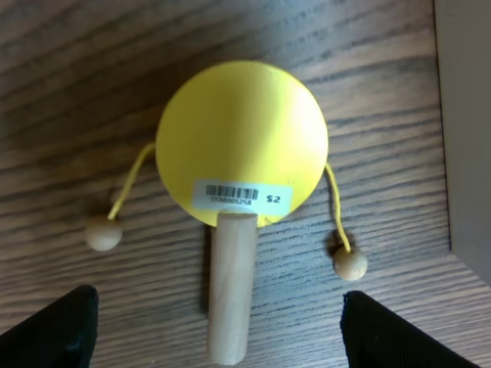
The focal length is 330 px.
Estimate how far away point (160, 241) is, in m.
0.119
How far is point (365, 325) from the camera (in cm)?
8.1
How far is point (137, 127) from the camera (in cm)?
10.2
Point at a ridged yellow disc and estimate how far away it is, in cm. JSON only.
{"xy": [242, 142], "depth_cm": 9.4}
